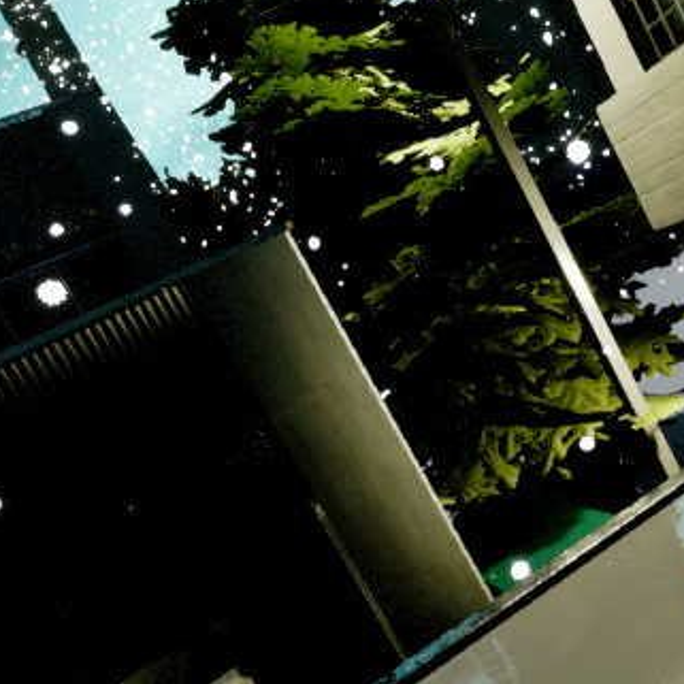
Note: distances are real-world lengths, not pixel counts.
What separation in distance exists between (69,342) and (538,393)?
17.1 feet

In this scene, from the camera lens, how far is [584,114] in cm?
2962

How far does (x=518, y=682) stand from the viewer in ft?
3.73

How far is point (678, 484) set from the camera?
1.47 m

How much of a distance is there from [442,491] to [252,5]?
631cm

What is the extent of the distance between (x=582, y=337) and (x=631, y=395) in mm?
2872

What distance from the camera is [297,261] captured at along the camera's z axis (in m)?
6.23

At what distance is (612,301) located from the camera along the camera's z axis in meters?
8.34

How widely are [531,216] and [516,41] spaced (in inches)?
1121

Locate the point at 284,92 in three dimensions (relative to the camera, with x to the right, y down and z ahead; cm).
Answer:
(-58, -286, 811)

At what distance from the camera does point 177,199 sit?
28.1 metres

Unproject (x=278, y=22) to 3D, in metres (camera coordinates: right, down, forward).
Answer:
(-0.77, -4.31, 9.53)

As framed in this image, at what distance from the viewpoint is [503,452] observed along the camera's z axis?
25.8 feet

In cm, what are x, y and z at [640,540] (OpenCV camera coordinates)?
(65, 43, 137)

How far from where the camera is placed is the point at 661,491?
4.87ft

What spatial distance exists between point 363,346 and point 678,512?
7.60 m

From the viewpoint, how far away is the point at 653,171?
22.2ft
